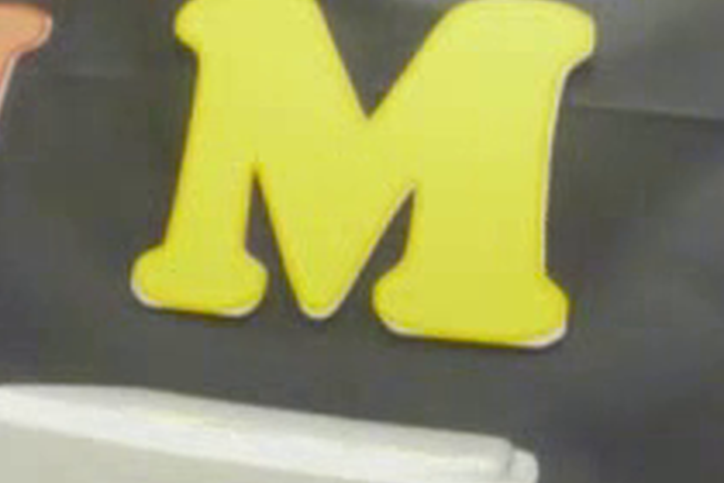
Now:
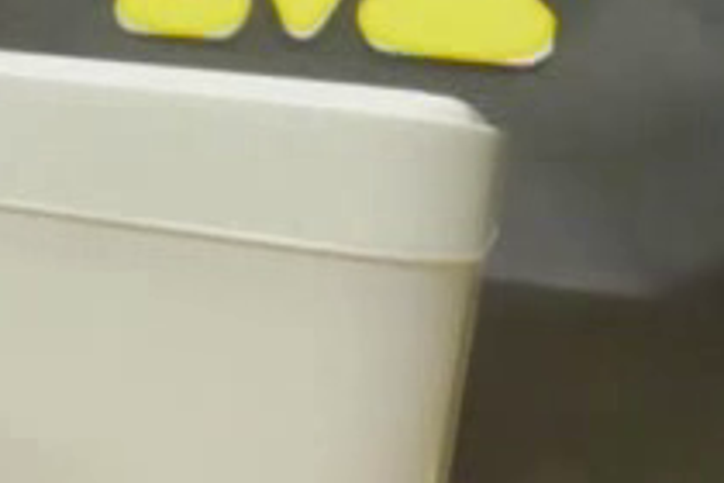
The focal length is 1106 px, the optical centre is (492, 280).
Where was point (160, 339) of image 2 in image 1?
out of view
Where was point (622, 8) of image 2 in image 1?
[633, 285]
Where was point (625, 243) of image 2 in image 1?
out of view
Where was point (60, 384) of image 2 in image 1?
out of view
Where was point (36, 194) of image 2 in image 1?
out of view
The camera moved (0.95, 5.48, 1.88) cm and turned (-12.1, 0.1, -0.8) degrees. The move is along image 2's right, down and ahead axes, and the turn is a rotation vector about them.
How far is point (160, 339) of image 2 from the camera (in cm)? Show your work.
Match in image 1: out of view, so can't triangulate
Depth ≈ 32.5 cm
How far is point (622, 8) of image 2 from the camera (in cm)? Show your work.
Match in image 1: (633, 285)
Lens distortion: too large to triangulate
Depth ≈ 78.0 cm
